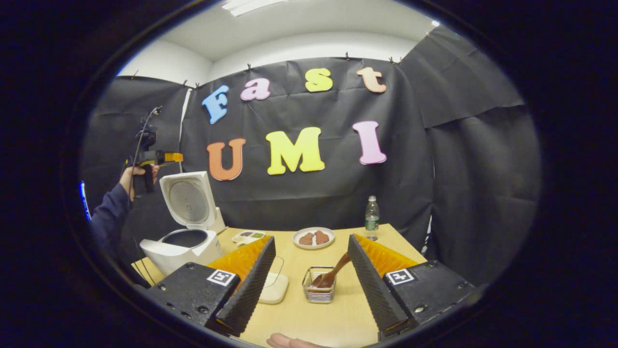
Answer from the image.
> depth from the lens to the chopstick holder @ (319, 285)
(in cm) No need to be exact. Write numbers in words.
Twenty-nine centimetres
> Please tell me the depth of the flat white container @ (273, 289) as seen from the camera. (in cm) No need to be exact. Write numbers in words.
Thirty-three centimetres
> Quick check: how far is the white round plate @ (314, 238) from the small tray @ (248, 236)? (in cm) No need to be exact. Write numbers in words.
Thirty-five centimetres
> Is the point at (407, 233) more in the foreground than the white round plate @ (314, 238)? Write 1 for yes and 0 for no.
0
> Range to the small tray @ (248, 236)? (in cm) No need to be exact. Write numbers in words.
Seventy-three centimetres
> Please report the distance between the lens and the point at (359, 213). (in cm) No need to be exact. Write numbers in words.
Eighty-eight centimetres
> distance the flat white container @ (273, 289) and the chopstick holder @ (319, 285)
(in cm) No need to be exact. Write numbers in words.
Fifteen centimetres
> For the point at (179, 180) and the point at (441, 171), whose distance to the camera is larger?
The point at (441, 171)
